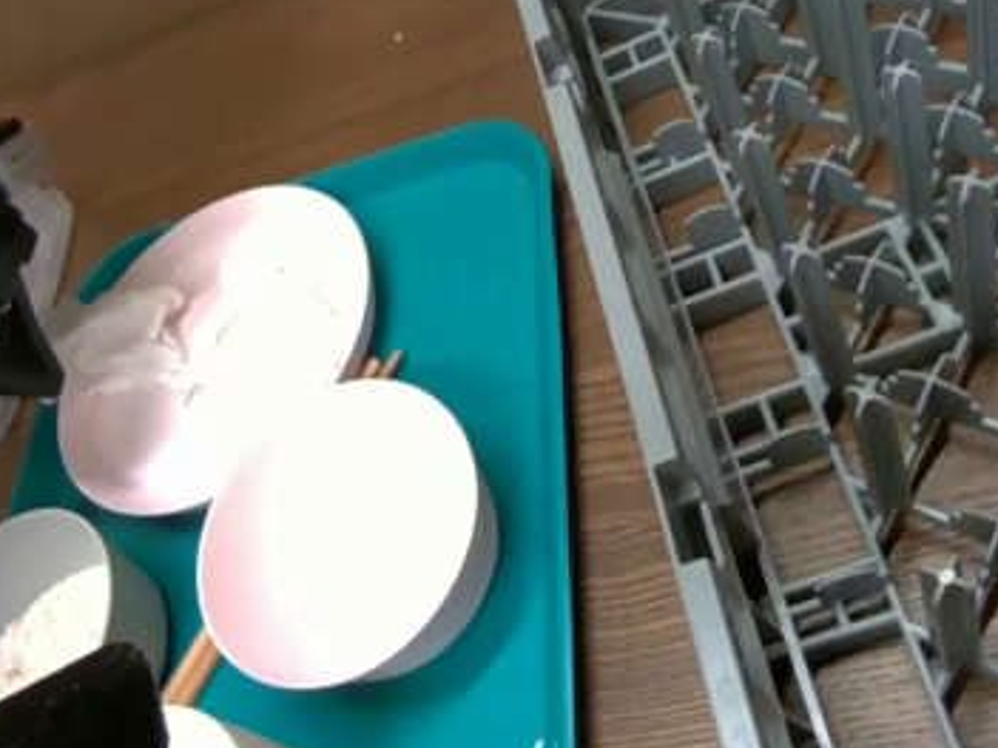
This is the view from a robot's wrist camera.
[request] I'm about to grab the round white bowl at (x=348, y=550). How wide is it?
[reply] Around 116 millimetres across.
